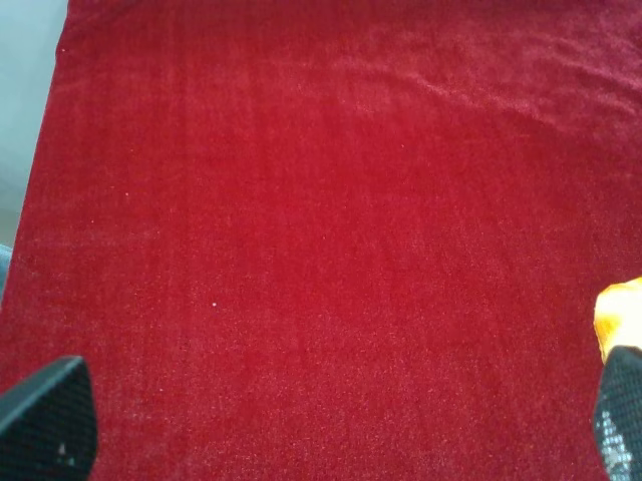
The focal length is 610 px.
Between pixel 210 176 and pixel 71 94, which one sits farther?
pixel 71 94

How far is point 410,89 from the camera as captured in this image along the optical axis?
51.8cm

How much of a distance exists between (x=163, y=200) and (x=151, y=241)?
0.118 ft

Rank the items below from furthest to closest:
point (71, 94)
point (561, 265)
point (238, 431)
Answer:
point (71, 94), point (561, 265), point (238, 431)

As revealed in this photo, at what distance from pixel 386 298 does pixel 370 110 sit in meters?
0.174

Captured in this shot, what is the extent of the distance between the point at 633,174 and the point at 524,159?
80 mm

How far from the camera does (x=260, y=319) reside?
40.5 cm

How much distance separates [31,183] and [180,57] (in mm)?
170

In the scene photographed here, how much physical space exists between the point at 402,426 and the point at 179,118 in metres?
0.302

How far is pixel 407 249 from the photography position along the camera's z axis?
1.418ft

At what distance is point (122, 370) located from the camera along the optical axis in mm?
388

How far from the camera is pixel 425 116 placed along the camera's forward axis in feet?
1.642

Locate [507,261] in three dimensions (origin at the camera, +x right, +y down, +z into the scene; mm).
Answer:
(130, 16, 426)

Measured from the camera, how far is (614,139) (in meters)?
0.484

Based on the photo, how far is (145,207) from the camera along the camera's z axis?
456 mm

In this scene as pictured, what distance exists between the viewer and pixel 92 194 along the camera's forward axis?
1.519 feet

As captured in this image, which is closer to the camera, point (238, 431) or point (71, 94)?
point (238, 431)

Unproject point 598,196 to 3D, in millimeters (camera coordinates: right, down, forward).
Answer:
(206, -30, 455)

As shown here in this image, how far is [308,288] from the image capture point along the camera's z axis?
417 millimetres

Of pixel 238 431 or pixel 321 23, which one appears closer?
pixel 238 431

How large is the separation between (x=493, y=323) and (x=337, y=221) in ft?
0.423

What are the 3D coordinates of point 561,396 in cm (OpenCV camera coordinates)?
(14.7, 9.7, 37.5)

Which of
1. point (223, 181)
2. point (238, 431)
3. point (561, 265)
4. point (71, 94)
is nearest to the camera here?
point (238, 431)
